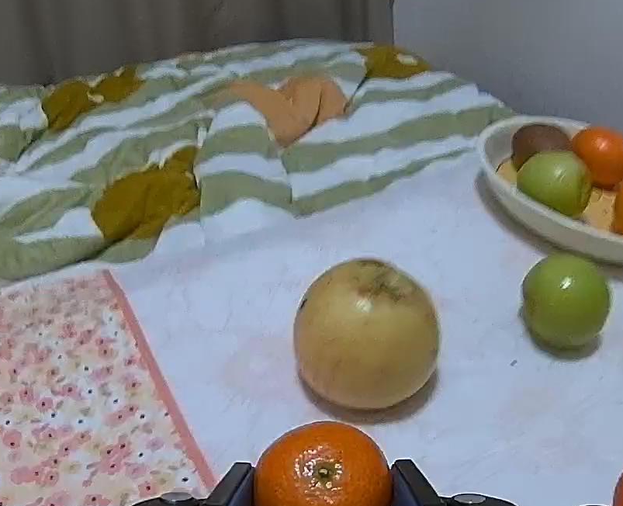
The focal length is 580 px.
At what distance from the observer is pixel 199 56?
1.271m

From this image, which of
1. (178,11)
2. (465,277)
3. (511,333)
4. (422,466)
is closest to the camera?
(422,466)

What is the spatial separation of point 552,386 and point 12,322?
1.060 ft

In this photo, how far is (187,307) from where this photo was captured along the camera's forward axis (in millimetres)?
332

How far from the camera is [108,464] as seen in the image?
245 mm

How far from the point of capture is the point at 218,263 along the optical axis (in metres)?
0.367

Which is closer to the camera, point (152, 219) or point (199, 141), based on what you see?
point (152, 219)

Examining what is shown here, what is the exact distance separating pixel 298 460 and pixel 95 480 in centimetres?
15.2

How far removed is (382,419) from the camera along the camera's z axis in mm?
268

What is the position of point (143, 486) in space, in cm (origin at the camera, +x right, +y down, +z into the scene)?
(-7.6, 10.2, 23.6)

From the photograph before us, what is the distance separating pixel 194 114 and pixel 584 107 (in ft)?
2.449

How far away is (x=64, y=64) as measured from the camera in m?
1.283

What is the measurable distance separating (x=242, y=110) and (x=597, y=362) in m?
0.702

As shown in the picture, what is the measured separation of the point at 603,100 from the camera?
1.003 meters

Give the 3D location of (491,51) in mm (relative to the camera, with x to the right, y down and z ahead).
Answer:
(400, -469, 1222)

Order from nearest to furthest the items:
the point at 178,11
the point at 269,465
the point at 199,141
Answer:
the point at 269,465 → the point at 199,141 → the point at 178,11

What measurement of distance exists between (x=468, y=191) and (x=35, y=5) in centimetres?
118.4

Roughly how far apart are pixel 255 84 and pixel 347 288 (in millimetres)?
806

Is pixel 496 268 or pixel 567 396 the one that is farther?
pixel 496 268

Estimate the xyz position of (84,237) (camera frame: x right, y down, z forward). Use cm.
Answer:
(-28.2, -2.6, 68.9)

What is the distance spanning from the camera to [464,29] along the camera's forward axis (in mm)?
1269

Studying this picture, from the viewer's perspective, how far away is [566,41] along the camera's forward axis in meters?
1.029

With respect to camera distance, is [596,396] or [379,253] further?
[379,253]
